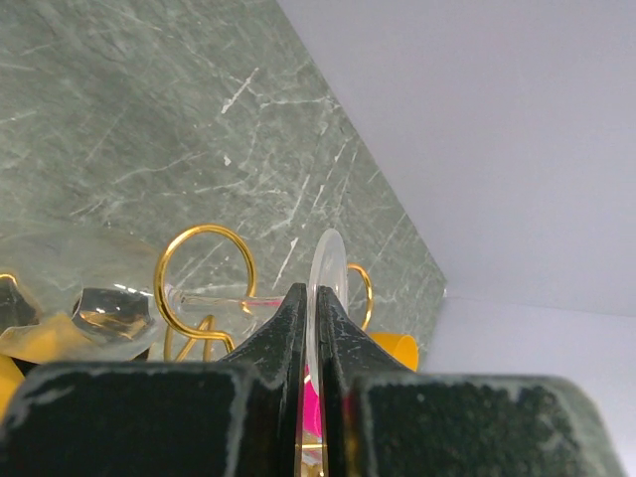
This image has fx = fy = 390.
**Estimate, in the real 3D scene, the distance from the surface at (x=43, y=295) to the surface at (x=453, y=204).**
29.3 inches

**Estimate, in the real 3D scene, the distance from the surface at (x=608, y=357) to the surface at (x=556, y=118).**
23.9 inches

**Estimate, in the real 3D scene, the distance from the surface at (x=192, y=42) to the surface at (x=105, y=115).**
6.2 inches

